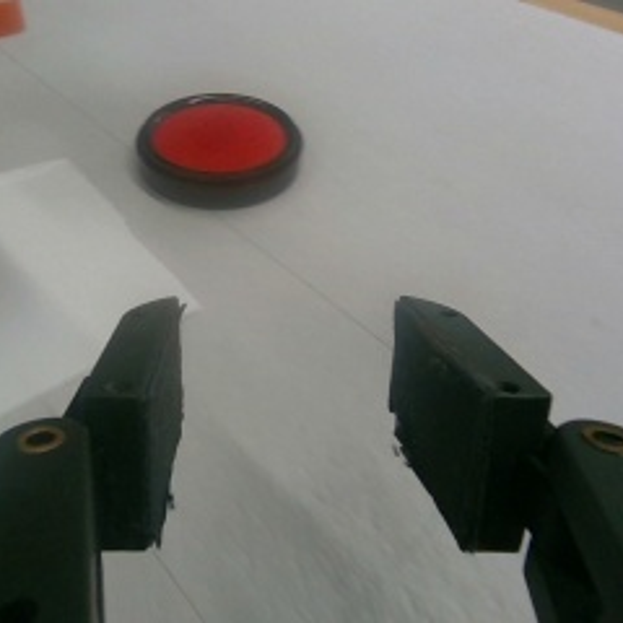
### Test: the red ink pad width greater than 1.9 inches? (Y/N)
Y

